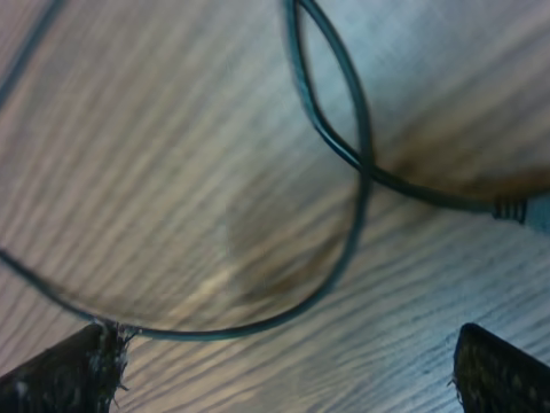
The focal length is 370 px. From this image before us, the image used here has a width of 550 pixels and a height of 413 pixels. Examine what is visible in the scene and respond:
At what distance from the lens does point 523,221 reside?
0.118 meters

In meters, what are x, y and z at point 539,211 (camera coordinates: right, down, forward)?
(0.084, 0.002, 0.113)

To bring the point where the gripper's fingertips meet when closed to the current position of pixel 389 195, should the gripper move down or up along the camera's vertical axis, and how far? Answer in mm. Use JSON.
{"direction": "up", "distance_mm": 38}

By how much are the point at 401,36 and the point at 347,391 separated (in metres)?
0.140

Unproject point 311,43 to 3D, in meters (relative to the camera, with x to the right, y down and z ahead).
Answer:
(0.013, -0.057, 0.128)

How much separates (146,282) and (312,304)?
0.079 m

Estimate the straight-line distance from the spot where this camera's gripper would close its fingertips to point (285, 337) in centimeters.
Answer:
6.9

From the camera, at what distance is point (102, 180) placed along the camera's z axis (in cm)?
17.0

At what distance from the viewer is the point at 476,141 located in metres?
0.119

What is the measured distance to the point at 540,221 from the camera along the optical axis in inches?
4.50

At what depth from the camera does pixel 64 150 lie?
0.173 m

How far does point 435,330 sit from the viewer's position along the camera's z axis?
13.8cm

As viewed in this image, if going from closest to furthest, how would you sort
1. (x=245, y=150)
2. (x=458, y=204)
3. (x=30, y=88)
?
(x=458, y=204), (x=245, y=150), (x=30, y=88)

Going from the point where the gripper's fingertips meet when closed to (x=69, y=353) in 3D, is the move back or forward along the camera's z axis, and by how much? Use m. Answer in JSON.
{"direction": "back", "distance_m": 0.018}

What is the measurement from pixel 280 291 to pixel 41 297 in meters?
0.134

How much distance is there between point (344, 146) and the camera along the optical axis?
5.24 inches

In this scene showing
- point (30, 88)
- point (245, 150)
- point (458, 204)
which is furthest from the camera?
point (30, 88)

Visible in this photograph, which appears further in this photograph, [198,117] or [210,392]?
[210,392]

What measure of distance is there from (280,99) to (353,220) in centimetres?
5.3

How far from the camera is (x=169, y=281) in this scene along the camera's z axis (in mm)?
172

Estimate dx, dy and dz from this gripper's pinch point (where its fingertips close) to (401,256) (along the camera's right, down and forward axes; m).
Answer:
(0.042, -0.016, 0.041)

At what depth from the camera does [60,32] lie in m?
0.159

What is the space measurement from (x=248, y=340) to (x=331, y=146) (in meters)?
0.093

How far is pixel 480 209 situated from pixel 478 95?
38 millimetres

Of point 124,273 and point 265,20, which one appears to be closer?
point 265,20

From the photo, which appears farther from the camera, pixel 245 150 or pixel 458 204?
pixel 245 150

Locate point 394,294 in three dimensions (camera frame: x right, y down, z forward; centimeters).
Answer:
(4.6, 3.4, 14.0)
